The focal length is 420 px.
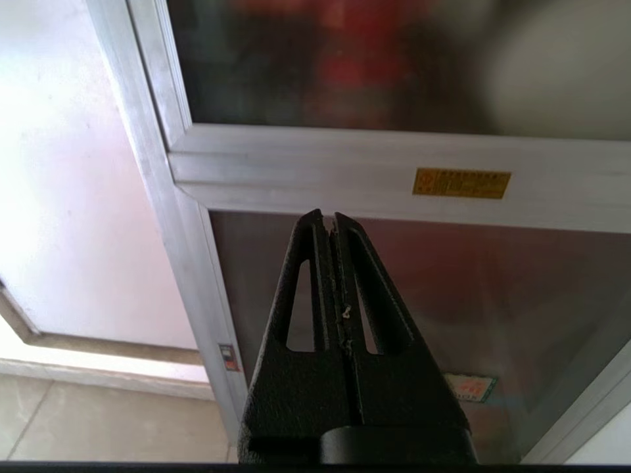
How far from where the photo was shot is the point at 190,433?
46.72 inches

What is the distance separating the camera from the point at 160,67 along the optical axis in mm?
397

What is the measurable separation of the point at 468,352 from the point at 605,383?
0.668 ft

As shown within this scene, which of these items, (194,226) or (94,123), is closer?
(194,226)

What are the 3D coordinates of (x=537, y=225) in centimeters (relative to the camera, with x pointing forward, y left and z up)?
(45.3, -22.8, 1.1)

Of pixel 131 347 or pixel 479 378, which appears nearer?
pixel 479 378

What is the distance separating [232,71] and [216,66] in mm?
15

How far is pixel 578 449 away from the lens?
749 millimetres

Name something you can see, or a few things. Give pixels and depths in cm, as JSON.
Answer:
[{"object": "yellow plate", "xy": [461, 183], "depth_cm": 43.2}, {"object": "silver crossbar", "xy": [395, 170], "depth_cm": 43.2}]

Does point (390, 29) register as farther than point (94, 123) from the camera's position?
No

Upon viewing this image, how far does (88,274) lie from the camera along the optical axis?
3.208 ft

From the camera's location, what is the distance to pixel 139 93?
41.4 cm

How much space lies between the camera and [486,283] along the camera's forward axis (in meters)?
0.530

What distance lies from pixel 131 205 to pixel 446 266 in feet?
1.958

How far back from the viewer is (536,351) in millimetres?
614

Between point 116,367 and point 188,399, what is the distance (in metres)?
0.229

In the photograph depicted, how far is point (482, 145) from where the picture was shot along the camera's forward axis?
1.337 ft

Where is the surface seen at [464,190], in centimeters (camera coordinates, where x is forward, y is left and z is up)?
(43.6, -14.7, 4.6)
